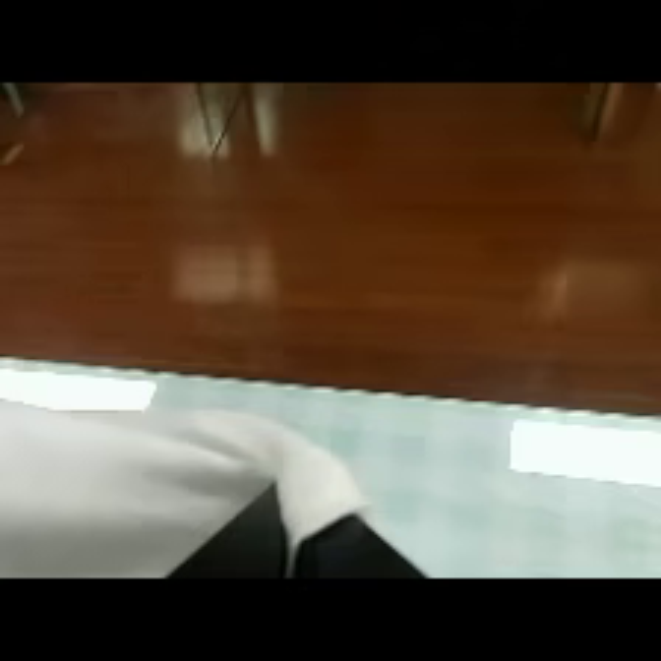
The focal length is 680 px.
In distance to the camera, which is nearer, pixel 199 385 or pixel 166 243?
pixel 199 385

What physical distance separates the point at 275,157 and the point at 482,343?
98.6cm

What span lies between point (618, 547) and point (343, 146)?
5.857 ft

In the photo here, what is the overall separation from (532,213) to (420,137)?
498mm

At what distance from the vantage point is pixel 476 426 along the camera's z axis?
809 millimetres

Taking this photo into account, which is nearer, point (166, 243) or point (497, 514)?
point (497, 514)

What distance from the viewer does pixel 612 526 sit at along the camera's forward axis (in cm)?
71.5

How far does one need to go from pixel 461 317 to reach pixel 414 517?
1.064 meters

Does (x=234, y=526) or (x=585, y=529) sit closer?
(x=234, y=526)

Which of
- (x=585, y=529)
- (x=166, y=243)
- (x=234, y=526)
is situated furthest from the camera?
(x=166, y=243)

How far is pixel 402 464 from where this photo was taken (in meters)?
0.787

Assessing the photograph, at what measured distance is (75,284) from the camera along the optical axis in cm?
192.4

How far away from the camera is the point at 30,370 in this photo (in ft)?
3.071

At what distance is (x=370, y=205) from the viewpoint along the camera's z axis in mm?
2027

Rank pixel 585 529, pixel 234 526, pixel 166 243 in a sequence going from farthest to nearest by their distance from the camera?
1. pixel 166 243
2. pixel 585 529
3. pixel 234 526

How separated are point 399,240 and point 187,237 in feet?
2.042

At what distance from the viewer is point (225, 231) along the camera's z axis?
2.006 meters

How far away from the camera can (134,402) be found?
88.1cm

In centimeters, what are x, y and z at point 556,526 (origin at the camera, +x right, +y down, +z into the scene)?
(28.7, 17.0, 72.2)

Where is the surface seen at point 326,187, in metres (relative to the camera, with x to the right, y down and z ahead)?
(0.121, -0.558, 2.095)

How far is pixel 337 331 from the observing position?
172.5 cm

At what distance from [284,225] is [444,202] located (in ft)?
1.565

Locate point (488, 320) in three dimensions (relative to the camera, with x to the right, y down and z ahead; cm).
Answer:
(50.9, -11.9, 170.8)
